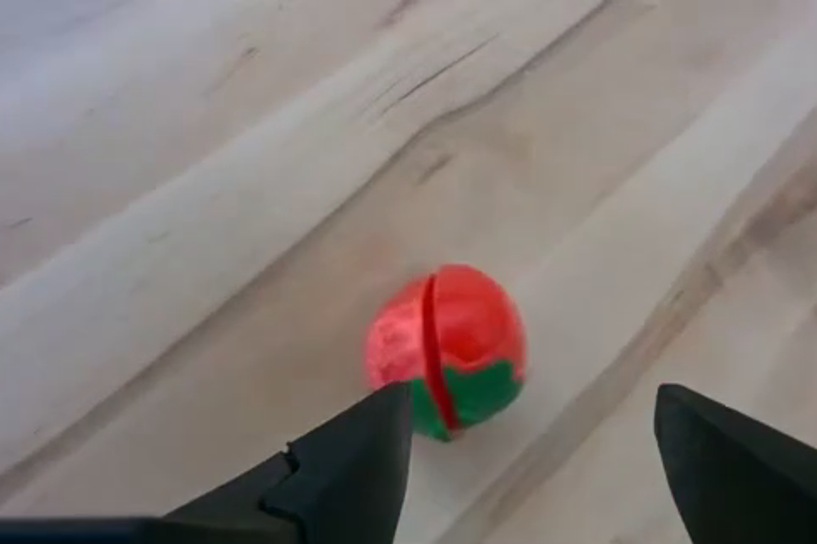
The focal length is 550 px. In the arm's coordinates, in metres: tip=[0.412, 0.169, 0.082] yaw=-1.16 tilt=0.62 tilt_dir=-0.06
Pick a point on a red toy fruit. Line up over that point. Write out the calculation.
Red toy fruit: pixel (444, 346)
Where the gripper would land: (488, 408)
Gap right in the picture ≈ -0.012 m
Gap up in the picture ≈ 0.015 m
Picture right, in the arm's axes = (cos(yaw), sin(yaw)) = (cos(-1.16), sin(-1.16)) = (0.399, -0.917)
Picture up, in the arm's axes = (-sin(yaw), cos(yaw)) = (0.917, 0.399)
Move = gap right × picture right + gap up × picture up = -0.012 × (0.399, -0.917) + 0.015 × (0.917, 0.399) = (0.009, 0.017) m
Goal = tip + move = (0.412, 0.169) + (0.009, 0.017) = (0.421, 0.186) m
Length of the move = √(0.009² + 0.017²) = 0.019 m
Lined up to begin with (within 0.02 m)? 0.019 < 0.02, so yes
